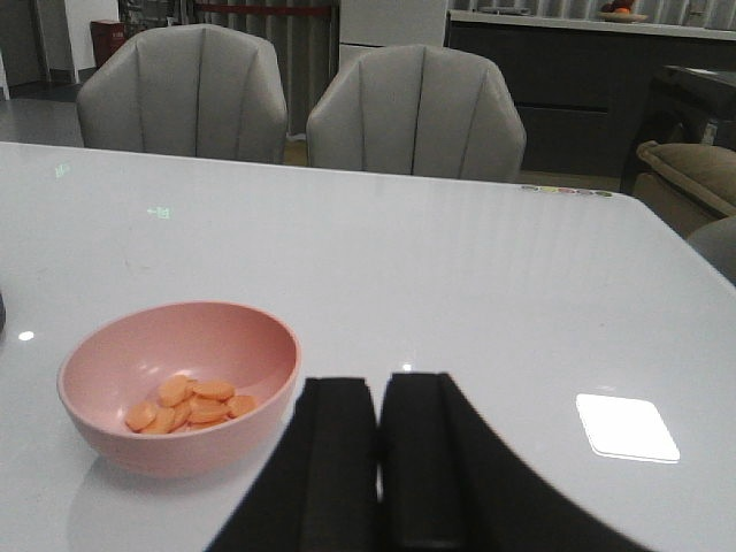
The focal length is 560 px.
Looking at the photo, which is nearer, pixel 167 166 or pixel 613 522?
pixel 613 522

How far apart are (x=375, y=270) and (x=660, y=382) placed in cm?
28.2

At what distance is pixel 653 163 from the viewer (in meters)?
1.608

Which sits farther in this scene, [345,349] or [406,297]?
[406,297]

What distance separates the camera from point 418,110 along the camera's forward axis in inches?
52.71

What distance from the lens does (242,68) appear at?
1.334 m

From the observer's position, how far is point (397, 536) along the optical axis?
8.2 cm

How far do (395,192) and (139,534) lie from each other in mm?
629

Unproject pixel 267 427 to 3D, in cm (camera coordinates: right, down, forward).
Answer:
(-5.5, 9.3, 32.3)

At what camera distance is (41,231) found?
628 mm

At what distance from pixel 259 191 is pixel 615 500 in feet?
1.989

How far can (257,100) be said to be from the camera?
1304 mm

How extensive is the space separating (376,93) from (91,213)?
791mm

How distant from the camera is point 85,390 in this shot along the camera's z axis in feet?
1.124

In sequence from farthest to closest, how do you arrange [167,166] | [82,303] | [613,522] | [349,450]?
[167,166]
[82,303]
[613,522]
[349,450]

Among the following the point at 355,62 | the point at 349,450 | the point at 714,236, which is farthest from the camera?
the point at 355,62

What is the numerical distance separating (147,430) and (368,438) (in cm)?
29.1

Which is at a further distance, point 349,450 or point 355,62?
point 355,62

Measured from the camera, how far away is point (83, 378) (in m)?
0.345

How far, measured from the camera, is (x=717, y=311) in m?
0.583

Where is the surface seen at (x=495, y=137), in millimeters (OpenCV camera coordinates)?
(286, -274, 1242)

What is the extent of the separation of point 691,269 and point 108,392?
63.4 centimetres

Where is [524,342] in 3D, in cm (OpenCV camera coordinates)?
(14.1, 6.9, 49.7)
